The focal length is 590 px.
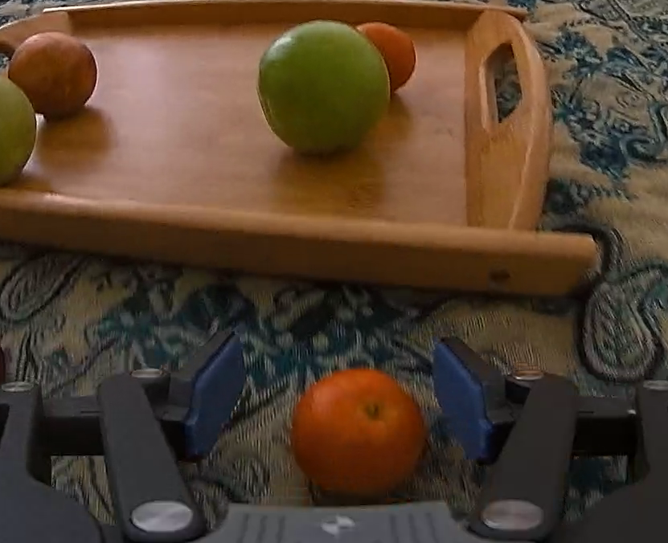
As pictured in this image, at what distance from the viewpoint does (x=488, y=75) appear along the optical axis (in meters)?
0.308

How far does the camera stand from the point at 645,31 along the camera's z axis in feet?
1.282

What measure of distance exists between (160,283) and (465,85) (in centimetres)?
19.7

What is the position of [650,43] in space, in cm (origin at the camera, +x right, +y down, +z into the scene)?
(23.3, -16.1, 37.2)

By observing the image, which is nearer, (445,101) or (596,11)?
(445,101)

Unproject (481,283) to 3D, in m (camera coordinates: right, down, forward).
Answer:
(0.050, 0.004, 0.201)

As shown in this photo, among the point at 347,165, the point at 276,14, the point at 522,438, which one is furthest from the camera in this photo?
the point at 276,14

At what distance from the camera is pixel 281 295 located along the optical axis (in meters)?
0.216

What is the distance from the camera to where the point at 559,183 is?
0.816 feet

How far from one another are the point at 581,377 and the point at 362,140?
0.139m

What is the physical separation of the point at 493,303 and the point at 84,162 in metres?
0.204

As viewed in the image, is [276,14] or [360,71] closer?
[360,71]

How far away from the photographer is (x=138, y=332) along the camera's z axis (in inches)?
7.98

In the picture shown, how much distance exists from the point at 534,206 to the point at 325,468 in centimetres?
11.9

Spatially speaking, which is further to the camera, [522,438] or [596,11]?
[596,11]

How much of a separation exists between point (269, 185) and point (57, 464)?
0.148 metres

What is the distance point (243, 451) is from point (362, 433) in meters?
0.041

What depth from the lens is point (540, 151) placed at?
219mm

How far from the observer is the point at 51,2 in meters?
0.489

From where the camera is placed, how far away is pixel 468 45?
1.145 feet

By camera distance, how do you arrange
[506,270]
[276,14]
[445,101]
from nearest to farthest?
1. [506,270]
2. [445,101]
3. [276,14]

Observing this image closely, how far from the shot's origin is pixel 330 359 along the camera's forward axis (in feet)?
0.635

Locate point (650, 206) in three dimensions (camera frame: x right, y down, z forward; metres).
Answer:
(0.135, -0.025, 0.230)
